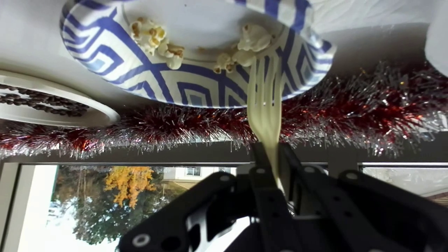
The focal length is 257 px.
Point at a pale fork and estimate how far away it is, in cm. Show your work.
Position in the image: (264, 115)
Edges: (249, 124), (280, 124)
Apparent size = 280 - 249 = 31 px
Real size ≈ 2.1 cm
Distance from the camera = focal length · real size / apparent size = 257 · 2.1 / 31 = 17.4 cm
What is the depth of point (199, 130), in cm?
31.4
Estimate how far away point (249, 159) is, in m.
0.50
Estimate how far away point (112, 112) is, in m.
0.34
